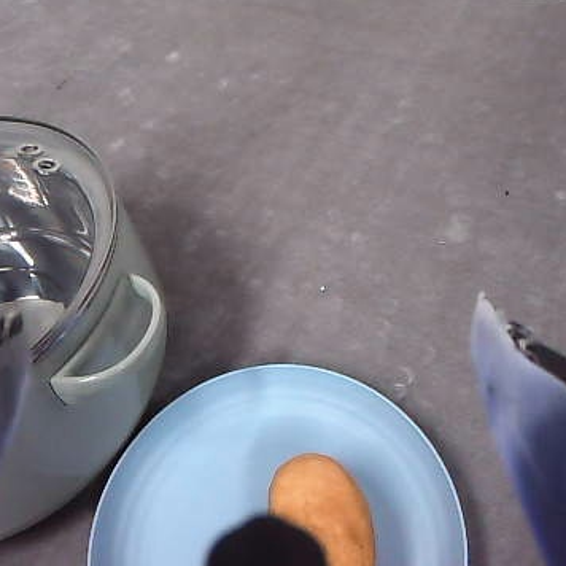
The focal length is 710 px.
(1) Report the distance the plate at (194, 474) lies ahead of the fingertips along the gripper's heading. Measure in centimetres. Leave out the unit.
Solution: 22.5
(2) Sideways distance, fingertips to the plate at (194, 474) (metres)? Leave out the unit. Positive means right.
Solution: -0.035
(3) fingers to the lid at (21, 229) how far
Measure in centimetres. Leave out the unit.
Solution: 38.3
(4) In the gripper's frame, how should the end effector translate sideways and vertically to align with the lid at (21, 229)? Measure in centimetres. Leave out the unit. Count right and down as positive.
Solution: -15.6, 12.4
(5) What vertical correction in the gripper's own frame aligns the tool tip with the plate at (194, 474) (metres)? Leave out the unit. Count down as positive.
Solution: 0.239
